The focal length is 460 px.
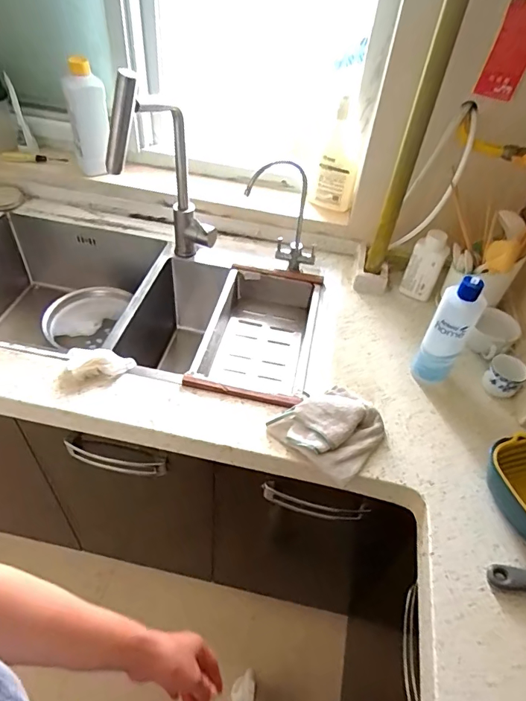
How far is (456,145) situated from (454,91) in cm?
10.4

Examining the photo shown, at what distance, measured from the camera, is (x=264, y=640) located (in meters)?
1.20

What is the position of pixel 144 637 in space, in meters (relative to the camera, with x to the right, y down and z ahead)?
(-0.119, 0.290, 0.462)

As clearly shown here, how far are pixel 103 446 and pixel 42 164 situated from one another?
74.0cm

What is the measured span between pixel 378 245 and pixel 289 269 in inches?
7.65

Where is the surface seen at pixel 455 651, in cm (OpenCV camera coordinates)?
(22.3, 34.9, 52.9)

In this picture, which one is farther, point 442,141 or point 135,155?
point 135,155

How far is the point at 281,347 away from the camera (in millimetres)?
943

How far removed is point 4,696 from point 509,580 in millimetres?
558

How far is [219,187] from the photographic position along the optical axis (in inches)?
44.22

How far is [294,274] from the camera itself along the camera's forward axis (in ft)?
3.26

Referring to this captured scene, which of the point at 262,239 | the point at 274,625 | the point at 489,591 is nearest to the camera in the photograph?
the point at 489,591

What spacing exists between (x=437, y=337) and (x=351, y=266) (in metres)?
0.35

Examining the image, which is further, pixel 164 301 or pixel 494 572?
pixel 164 301

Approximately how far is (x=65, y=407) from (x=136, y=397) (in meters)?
0.11

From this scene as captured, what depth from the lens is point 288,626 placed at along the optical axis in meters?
1.21

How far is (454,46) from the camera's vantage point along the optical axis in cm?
70.1

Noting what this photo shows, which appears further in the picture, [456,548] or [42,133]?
[42,133]

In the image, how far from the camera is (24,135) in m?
1.09

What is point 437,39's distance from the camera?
686 millimetres

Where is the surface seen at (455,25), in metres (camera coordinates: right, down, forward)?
(0.285, -0.481, 0.676)

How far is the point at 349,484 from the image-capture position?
0.68m

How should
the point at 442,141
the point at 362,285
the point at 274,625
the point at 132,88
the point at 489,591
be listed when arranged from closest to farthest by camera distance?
the point at 489,591 → the point at 132,88 → the point at 442,141 → the point at 362,285 → the point at 274,625
